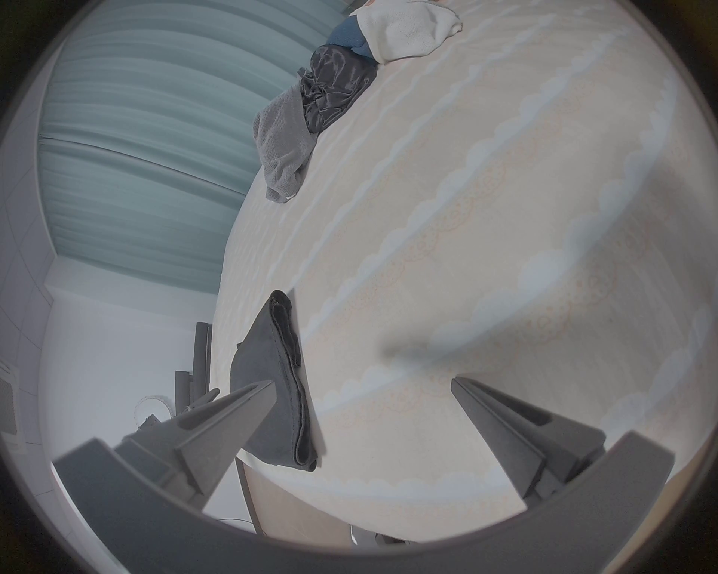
Query: what depth is pixel 336,444 at
(in centimeters) No need to be exact.
Result: about 14 centimeters
Query: what depth is pixel 411,432 at
(in centimeters) No need to be exact.
Result: about 10 centimeters
Query: what depth is pixel 202,314 at
(in centimeters) No need to be exact.
Result: about 208 centimeters
Query: what depth is pixel 263,280 at
(in centimeters) No need to be exact.
Result: about 35 centimeters
Query: what depth is pixel 417,147 at
(in centimeters) No need to be exact.
Result: about 14 centimeters
Query: what depth is pixel 502,204 at
(in centimeters) No need to be exact.
Result: about 9 centimeters
